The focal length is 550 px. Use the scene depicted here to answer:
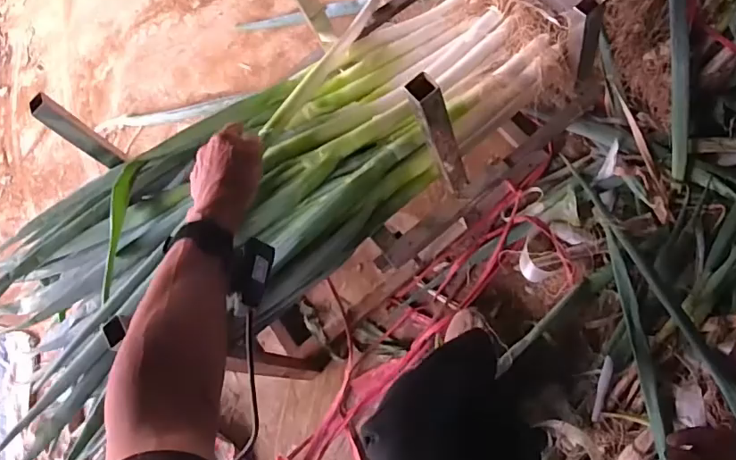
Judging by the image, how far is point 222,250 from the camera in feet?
1.552

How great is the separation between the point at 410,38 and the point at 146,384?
61.2cm

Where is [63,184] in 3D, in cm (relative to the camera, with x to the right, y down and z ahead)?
(-73.7, -8.1, 117.8)

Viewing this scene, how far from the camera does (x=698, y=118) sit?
76.1cm

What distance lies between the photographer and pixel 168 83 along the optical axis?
1.173 metres

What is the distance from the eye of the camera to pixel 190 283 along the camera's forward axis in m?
0.415

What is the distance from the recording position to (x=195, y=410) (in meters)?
0.340

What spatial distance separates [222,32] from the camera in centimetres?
116.8

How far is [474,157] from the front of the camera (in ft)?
2.724

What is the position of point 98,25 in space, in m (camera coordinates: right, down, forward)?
(-0.757, -0.531, 1.308)

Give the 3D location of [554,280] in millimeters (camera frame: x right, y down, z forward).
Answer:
(289, 85, 823)

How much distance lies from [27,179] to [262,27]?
736mm

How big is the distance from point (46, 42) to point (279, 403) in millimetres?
1255

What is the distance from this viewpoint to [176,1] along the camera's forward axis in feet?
4.093

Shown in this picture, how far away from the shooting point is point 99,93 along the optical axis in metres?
1.231
